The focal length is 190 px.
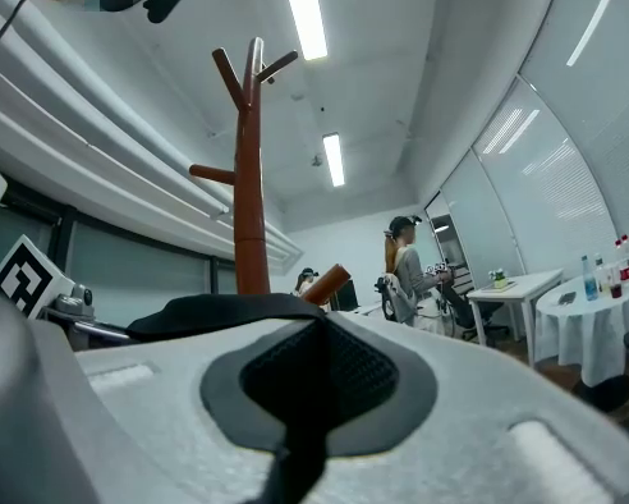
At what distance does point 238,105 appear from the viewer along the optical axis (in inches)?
8.53

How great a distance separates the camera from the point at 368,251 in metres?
4.089

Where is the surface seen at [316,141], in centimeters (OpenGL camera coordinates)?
(2.4, 175.9, -276.1)

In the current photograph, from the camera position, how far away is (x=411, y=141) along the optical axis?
3.215 meters

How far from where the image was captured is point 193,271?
2174 millimetres

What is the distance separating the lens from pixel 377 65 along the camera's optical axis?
165.4 centimetres

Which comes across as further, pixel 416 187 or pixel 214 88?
pixel 416 187

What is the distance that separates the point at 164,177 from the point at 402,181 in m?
4.633

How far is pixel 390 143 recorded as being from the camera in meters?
3.165

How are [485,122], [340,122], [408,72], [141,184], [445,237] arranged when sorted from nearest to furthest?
[141,184] < [485,122] < [408,72] < [340,122] < [445,237]

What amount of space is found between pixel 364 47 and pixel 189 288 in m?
3.481

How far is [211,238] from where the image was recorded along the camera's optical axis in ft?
6.807

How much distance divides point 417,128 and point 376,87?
141.3 cm

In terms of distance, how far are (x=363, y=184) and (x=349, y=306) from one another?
284.5cm

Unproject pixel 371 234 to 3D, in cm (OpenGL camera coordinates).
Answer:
(125.3, 36.3, -414.3)

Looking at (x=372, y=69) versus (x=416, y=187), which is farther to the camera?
(x=416, y=187)

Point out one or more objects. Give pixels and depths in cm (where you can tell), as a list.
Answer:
- rack [249,189]: 19.8 cm
- cloth [215,306]

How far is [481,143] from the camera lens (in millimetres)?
1673
